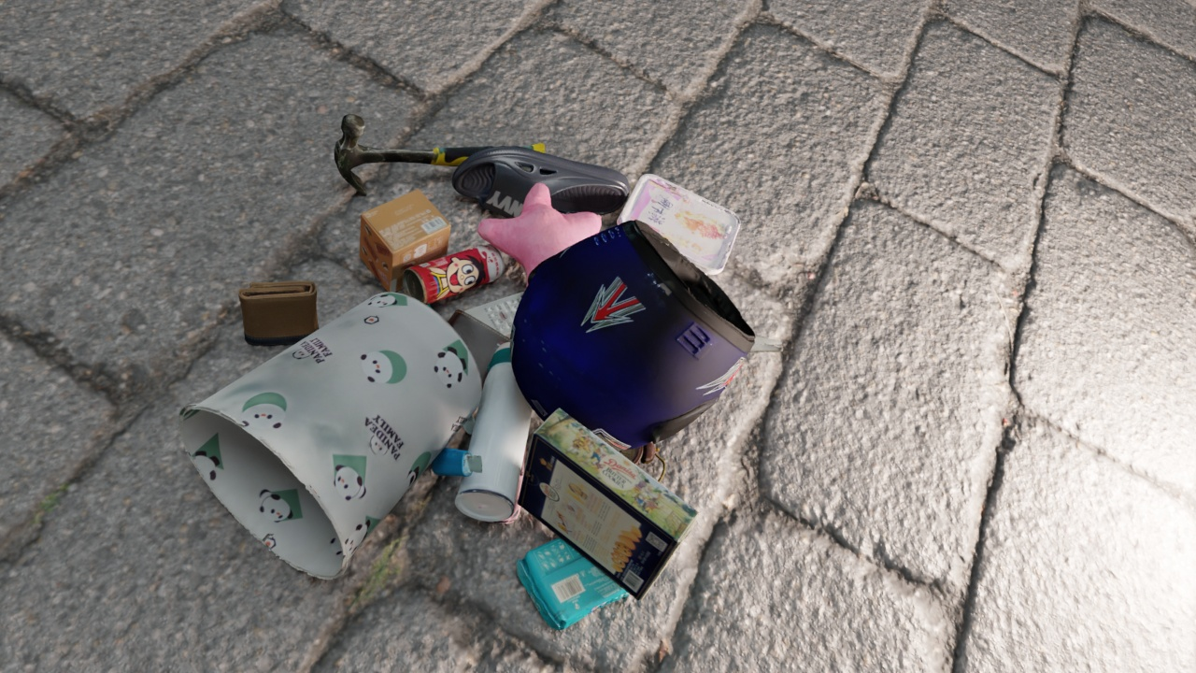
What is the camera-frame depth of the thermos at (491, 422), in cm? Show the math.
Opposite edges: (509, 343), (468, 516)
Actual size across the line of sight ≈ 21.3 cm
Size in pixels = √((509 - 468)² + (516 - 343)²) = 178 px
Focal length ≈ 860 px
Distance = focal length × actual size / size in pixels = 860 × 21.3 / 178 = 102.9 cm
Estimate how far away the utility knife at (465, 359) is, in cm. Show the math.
Opposite edges: (458, 310), (469, 436)
Actual size across the line of sight ≈ 16.5 cm
Size in pixels = √((469 - 458)² + (436 - 310)²) = 126 px
Distance = focal length × actual size / size in pixels = 860 × 16.5 / 126 = 112.6 cm
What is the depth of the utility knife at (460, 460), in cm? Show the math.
Opposite edges: (432, 464), (482, 466)
Actual size across the line of sight ≈ 5.6 cm
Size in pixels = √((482 - 432)² + (466 - 464)²) = 50 px
Distance = focal length × actual size / size in pixels = 860 × 5.6 / 50 = 96.3 cm
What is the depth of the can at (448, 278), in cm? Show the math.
Opposite edges: (402, 290), (508, 258)
Actual size across the line of sight ≈ 15.1 cm
Size in pixels = √((508 - 402)² + (290 - 258)²) = 111 px
Distance = focal length × actual size / size in pixels = 860 × 15.1 / 111 = 117.0 cm
